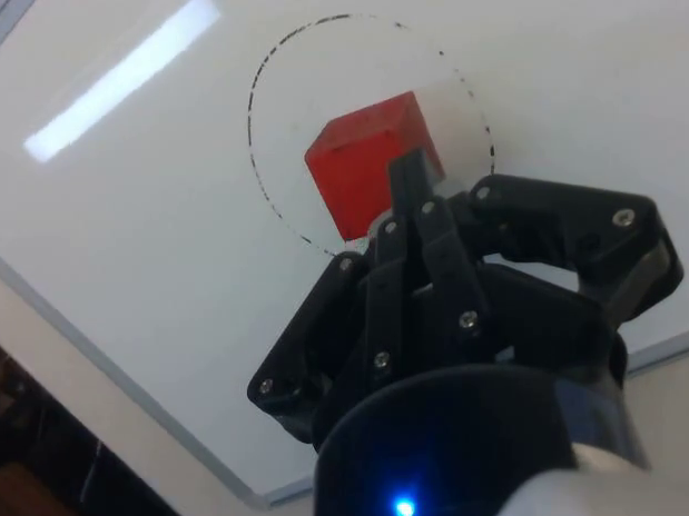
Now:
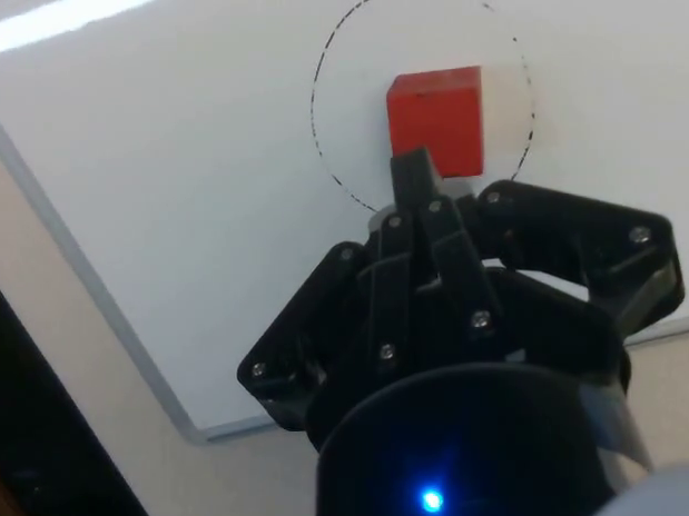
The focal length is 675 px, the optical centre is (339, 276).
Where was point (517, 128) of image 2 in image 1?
[474, 146]
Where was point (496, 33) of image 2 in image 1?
[419, 52]
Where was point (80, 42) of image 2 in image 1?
[28, 159]
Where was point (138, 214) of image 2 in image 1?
[134, 306]
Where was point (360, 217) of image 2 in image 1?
hidden
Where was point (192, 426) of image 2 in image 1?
[252, 493]
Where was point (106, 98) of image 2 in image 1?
[68, 205]
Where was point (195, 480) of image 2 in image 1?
out of view
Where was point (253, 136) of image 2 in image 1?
[211, 212]
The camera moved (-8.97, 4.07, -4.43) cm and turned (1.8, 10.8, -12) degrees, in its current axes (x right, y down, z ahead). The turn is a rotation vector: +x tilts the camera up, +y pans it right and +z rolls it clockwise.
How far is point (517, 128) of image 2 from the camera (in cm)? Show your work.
Match in image 1: (474, 146)
Lens distortion: small
Without the rotation = (474, 146) rotated by (-1.8, -10.8, 12) degrees = (367, 187)
Parallax in x = 367 − 517 = -150 px
Pixels from centre = 367 − 339 = 28 px
Depth = (focal length × move right − pixels from centre × move ahead) / parallax = (675 × (-8.97) − 28 × (-4.43)) / (-150) = (-6054.75 − (-124.04)) / (-150) = -5930.71 / (-150) = 39.5 cm
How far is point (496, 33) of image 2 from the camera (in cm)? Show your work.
Match in image 1: (419, 52)
Lens distortion: small
Without the rotation = (419, 52) rotated by (-1.8, -10.8, 12) degrees = (334, 85)
Parallax in x = 334 − 496 = -162 px
Pixels from centre = 334 − 339 = -5 px
Depth = (focal length × move right − pixels from centre × move ahead) / parallax = (675 × (-8.97) − (-5) × (-4.43)) / (-162) = (-6054.75 − 22.15) / (-162) = -6076.9 / (-162) = 37.5 cm
